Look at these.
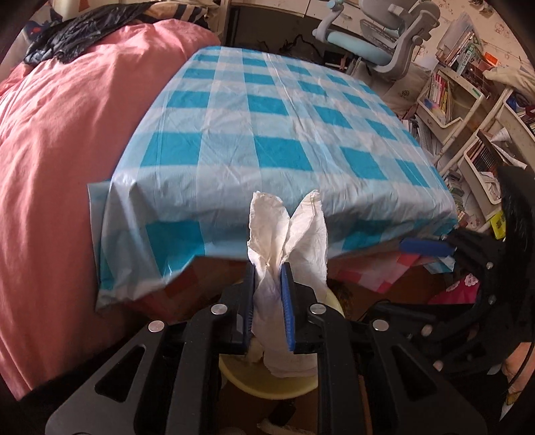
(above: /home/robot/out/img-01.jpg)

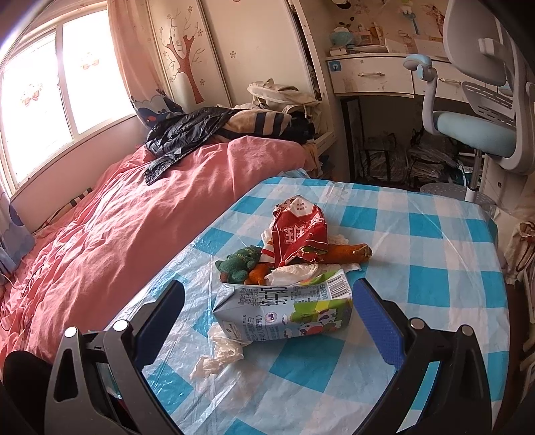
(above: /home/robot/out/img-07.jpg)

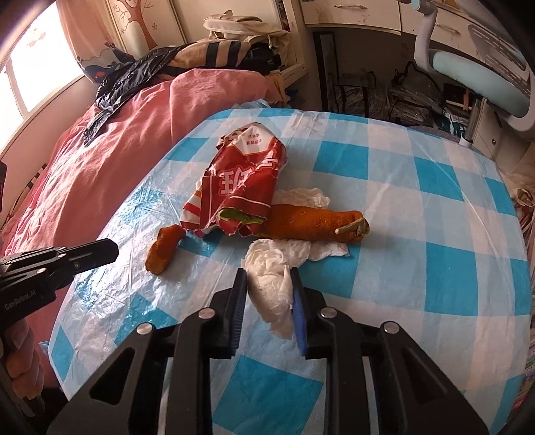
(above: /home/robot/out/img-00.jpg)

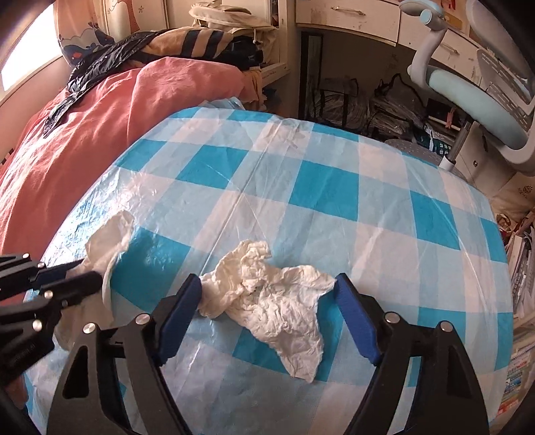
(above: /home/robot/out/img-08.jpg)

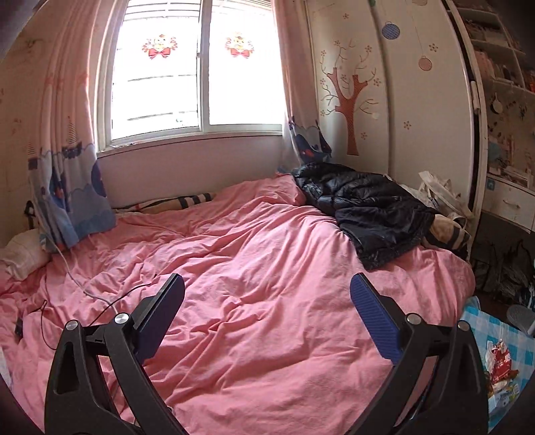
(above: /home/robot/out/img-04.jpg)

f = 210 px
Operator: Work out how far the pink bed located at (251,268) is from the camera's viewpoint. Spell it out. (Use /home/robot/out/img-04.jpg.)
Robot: sixty-four centimetres
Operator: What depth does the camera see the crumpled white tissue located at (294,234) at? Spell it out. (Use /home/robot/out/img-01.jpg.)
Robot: thirteen centimetres
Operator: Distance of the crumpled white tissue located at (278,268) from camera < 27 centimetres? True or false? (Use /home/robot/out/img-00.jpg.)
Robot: true
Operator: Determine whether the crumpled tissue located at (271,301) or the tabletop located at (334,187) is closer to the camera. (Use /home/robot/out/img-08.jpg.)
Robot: the crumpled tissue
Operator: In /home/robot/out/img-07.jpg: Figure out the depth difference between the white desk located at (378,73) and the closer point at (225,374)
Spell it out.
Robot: forty-nine centimetres
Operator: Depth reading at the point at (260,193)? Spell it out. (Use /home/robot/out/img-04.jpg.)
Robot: one hundred twelve centimetres
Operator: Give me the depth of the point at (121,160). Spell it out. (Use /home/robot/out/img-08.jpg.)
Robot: twenty-one centimetres
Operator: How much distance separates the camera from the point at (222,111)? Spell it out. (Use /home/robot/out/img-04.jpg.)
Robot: one hundred twenty-five centimetres
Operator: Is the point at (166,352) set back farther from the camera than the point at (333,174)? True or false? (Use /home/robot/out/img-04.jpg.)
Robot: false
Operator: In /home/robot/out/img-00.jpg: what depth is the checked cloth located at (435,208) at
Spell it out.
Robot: fourteen centimetres
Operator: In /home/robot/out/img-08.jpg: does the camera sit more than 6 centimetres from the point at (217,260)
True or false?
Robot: true
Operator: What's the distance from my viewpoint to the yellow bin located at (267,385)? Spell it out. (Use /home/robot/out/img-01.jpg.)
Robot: twenty-five centimetres
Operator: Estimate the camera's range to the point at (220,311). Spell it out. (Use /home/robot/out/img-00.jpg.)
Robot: eight centimetres
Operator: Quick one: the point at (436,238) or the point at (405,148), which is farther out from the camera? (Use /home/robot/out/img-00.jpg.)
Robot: the point at (405,148)
